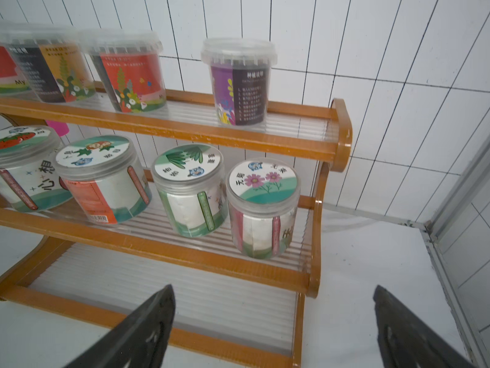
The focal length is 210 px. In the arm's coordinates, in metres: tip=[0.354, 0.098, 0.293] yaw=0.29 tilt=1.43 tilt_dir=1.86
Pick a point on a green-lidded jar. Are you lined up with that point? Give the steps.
Green-lidded jar: at (188, 169)
Where the gripper would land, going straight down: below the picture
Offset right in the picture ≈ -0.099 m
Offset up in the picture ≈ 0.154 m
Picture right, in the arm's axes = (cos(yaw), sin(yaw)) = (cos(0.29), sin(0.29)) = (0.958, 0.286)
Picture up, in the arm's axes = (-sin(yaw), cos(yaw)) = (-0.286, 0.958)
Move = offset right × picture right + offset up × picture up = -0.099 × (0.958, 0.286) + 0.154 × (-0.286, 0.958) = (-0.139, 0.119) m
New position = tip + move = (0.354, 0.098) + (-0.139, 0.119) = (0.215, 0.217) m
Length of the move = √((-0.139)² + 0.119²) = 0.183 m
Lined up (within 0.02 m)? 0.183 ≥ 0.02, so no
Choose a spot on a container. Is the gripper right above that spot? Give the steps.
Container: at (98, 166)
Where the gripper would land, going straight down: below the picture
Offset right in the picture ≈ -0.203 m
Offset up in the picture ≈ 0.153 m
Picture right, in the arm's axes = (cos(yaw), sin(yaw)) = (cos(0.29), sin(0.29)) = (0.958, 0.286)
Picture up, in the arm's axes = (-sin(yaw), cos(yaw)) = (-0.286, 0.958)
Move = offset right × picture right + offset up × picture up = -0.203 × (0.958, 0.286) + 0.153 × (-0.286, 0.958) = (-0.238, 0.089) m
New position = tip + move = (0.354, 0.098) + (-0.238, 0.089) = (0.116, 0.187) m
Length of the move = √((-0.238)² + 0.089²) = 0.254 m
Lined up (within 0.02 m)? 0.254 ≥ 0.02, so no
